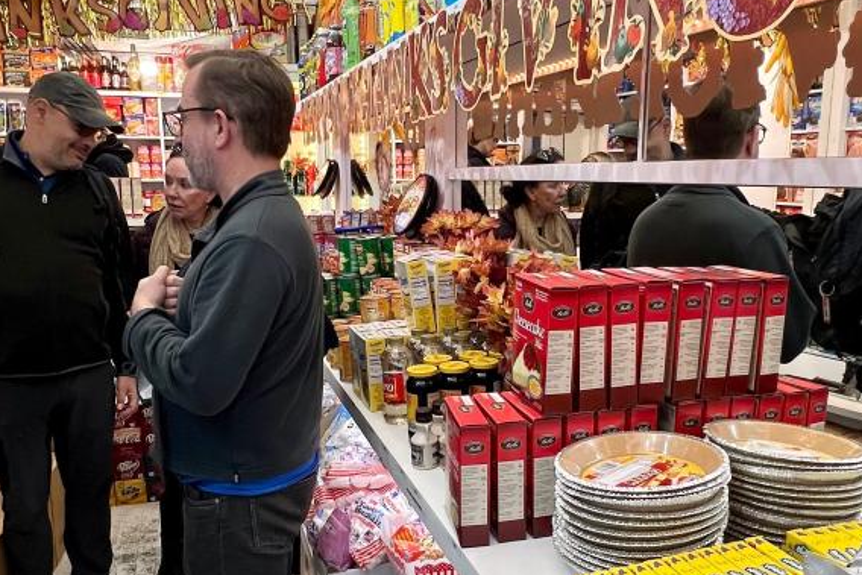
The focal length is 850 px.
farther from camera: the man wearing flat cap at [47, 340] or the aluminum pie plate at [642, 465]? the man wearing flat cap
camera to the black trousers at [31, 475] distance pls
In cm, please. 241.3cm
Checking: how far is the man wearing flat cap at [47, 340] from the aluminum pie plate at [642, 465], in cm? 180.7cm
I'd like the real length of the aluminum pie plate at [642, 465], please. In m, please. 0.257m
